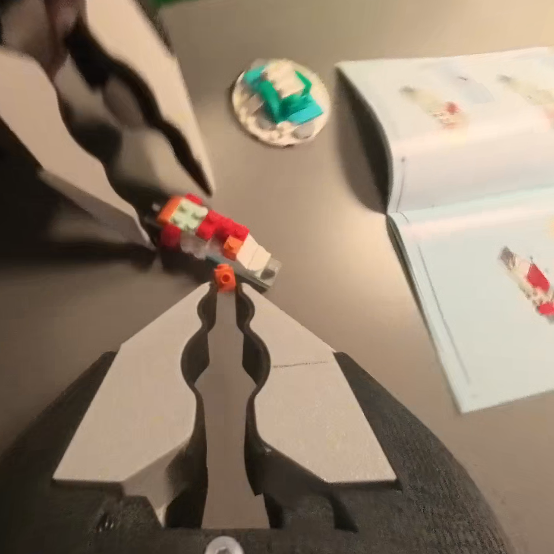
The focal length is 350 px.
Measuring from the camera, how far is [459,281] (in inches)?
9.21

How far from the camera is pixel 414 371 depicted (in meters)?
0.207

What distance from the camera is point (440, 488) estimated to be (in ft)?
0.209

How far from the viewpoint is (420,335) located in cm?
21.7

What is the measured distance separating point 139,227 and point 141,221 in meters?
0.016

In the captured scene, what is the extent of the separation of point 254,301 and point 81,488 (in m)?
0.076

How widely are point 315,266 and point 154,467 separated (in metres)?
0.167

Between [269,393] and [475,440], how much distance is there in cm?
17.5

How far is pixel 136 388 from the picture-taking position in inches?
3.05

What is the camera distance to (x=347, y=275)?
0.219 metres

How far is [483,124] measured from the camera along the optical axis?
0.827 feet

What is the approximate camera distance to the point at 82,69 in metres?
0.184

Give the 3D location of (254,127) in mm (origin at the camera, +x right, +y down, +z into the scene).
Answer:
(-17, -94, 235)

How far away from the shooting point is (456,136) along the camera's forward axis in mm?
245

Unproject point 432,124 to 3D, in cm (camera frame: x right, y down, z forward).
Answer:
(9.2, -9.2, 24.4)

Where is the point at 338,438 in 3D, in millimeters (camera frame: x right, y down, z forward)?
(12, 34, 71)
